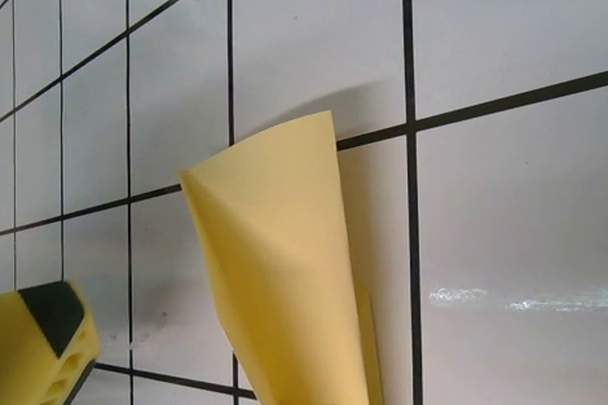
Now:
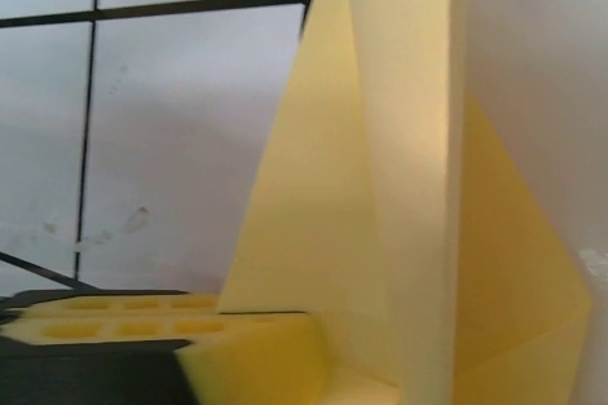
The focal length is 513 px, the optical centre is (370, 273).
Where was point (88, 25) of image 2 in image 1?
[126, 206]
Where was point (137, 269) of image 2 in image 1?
[164, 353]
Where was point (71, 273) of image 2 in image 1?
[128, 365]
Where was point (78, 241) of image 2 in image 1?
[130, 342]
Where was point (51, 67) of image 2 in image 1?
[107, 234]
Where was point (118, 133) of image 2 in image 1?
[147, 268]
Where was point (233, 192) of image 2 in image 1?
[209, 292]
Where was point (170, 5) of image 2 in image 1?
[167, 188]
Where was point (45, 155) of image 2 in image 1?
[108, 290]
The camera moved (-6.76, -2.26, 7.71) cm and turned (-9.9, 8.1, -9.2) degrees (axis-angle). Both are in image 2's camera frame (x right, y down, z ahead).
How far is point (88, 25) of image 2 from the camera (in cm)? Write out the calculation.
Match in image 1: (126, 206)
Lens distortion: small
Without the rotation = (126, 206) rotated by (9.9, -8.1, 9.2) degrees = (39, 53)
Parallax in x = 39 - 88 = -49 px
Pixels from centre = 39 - 370 = -331 px
Depth = (focal length * move right - pixels from centre * move ahead) / parallax = (513 * (-6.76) - (-331) * 7.71) / (-49) = (-3467.88 - (-2552.01)) / (-49) = -915.87 / (-49) = 18.7 cm
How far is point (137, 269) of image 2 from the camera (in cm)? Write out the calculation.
Match in image 1: (164, 353)
Lens distortion: small
Without the rotation = (164, 353) rotated by (9.9, -8.1, 9.2) degrees = (72, 224)
Parallax in x = 72 - 137 = -65 px
Pixels from centre = 72 - 370 = -298 px
Depth = (focal length * move right - pixels from centre * move ahead) / parallax = (513 * (-6.76) - (-298) * 7.71) / (-65) = (-3467.88 - (-2297.58)) / (-65) = -1170.3 / (-65) = 18.0 cm
